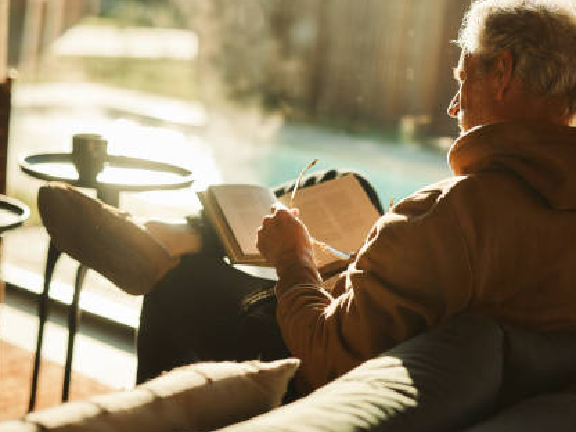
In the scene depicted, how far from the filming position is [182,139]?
839 centimetres

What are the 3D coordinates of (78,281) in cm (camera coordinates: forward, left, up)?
(200, 52, -16)

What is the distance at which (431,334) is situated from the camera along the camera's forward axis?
101 centimetres

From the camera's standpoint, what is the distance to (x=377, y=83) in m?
6.68

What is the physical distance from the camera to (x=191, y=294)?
175 centimetres

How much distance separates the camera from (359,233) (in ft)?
5.92

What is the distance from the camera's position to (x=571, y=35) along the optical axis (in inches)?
47.8

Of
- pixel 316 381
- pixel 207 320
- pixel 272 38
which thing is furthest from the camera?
pixel 272 38

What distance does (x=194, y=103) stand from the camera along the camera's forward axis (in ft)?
28.6

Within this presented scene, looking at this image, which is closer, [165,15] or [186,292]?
[186,292]

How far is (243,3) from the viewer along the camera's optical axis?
6.44 m

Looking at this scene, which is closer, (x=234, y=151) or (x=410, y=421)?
(x=410, y=421)

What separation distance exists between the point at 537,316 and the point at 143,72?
24.9 ft

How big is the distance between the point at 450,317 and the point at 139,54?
284 inches

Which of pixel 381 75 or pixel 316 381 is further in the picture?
pixel 381 75

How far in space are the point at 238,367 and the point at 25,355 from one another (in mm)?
2015

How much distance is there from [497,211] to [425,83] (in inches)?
215

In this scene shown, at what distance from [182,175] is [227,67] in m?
5.04

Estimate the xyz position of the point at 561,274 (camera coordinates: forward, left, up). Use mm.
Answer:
(1177, -398, -86)

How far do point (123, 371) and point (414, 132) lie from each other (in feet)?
17.9

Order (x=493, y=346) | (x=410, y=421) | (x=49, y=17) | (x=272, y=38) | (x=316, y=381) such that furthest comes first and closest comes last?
(x=272, y=38) → (x=49, y=17) → (x=316, y=381) → (x=493, y=346) → (x=410, y=421)

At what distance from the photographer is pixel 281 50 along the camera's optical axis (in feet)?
24.3

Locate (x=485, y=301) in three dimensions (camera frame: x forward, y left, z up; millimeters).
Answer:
(1167, -285, -123)
